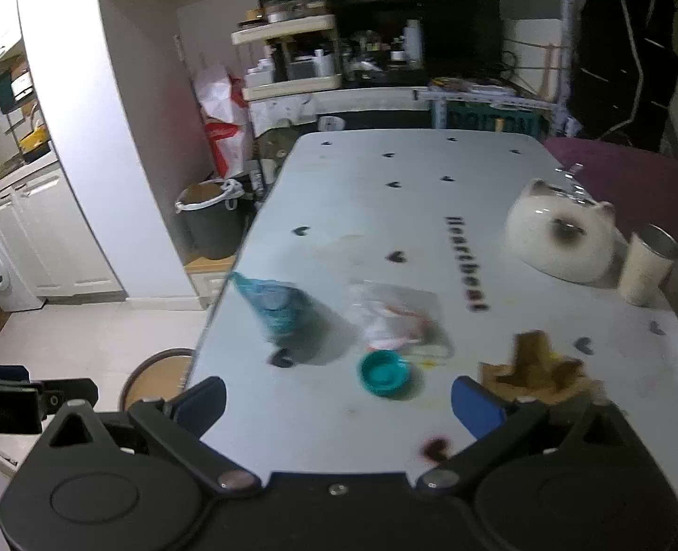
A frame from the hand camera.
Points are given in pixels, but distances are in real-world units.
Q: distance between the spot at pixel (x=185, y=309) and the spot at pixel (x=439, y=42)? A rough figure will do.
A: 64 in.
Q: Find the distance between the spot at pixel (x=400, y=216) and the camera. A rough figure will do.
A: 23 in.
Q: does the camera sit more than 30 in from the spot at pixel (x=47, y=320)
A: Yes.
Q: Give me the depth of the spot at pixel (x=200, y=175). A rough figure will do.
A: 59 in.
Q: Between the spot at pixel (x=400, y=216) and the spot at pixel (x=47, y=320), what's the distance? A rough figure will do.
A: 87 in.
